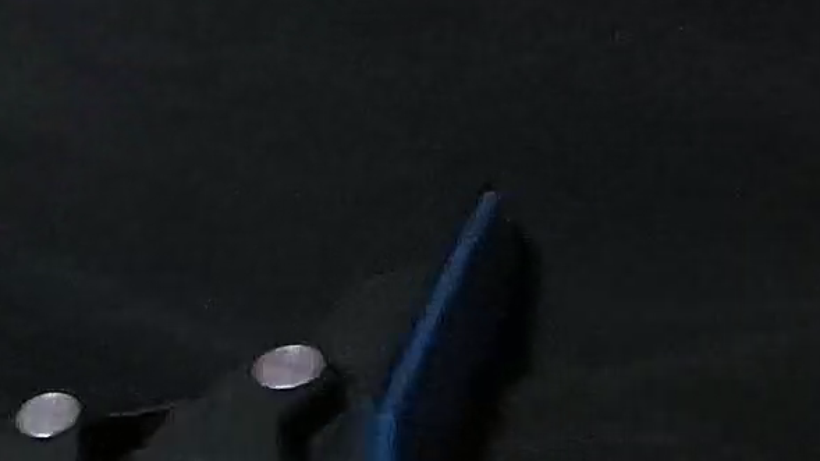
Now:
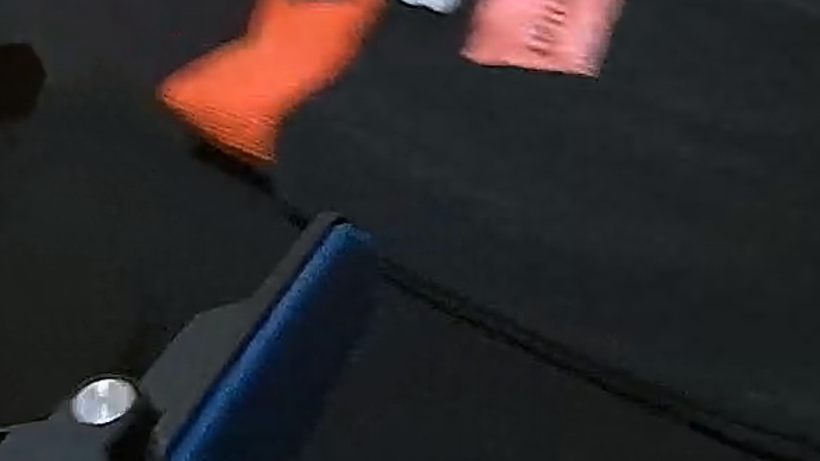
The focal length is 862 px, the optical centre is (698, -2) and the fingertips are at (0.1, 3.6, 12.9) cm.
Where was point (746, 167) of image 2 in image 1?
out of view
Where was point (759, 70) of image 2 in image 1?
out of view
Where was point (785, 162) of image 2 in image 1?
out of view
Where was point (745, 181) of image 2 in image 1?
[115, 12]
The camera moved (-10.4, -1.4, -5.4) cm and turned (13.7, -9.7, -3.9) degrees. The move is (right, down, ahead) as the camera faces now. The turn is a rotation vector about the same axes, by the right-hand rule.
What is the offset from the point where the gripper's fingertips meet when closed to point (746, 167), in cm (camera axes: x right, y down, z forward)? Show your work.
Same point in image 1: out of view, so can't triangulate
Depth ≈ 21.5 cm
Right of the camera = (x - centre x) · depth / focal length = (746 - 698) · 21.5 / 862 = 1.2 cm
Down from the camera = (y - centre y) · depth / focal length = (167 - (-2)) · 21.5 / 862 = 4.2 cm
Offset = (right, down, depth) - fingertips = (1.2, 4.2, 21.5) - (0.1, 3.6, 12.9) = (1.1, 0.6, 8.6) cm
Would closing now pinch that exact spot? no
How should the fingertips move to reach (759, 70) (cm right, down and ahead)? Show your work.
Same point in image 1: out of view, so can't triangulate
Depth ≈ 23.8 cm
Right of the camera = (x - centre x) · depth / focal length = (759 - 698) · 23.8 / 862 = 1.7 cm
Down from the camera = (y - centre y) · depth / focal length = (70 - (-2)) · 23.8 / 862 = 2.0 cm
Offset = (right, down, depth) - fingertips = (1.7, 2.0, 23.8) - (0.1, 3.6, 12.9) = (1.6, -1.6, 10.9) cm
Would closing now pinch that exact spot? no
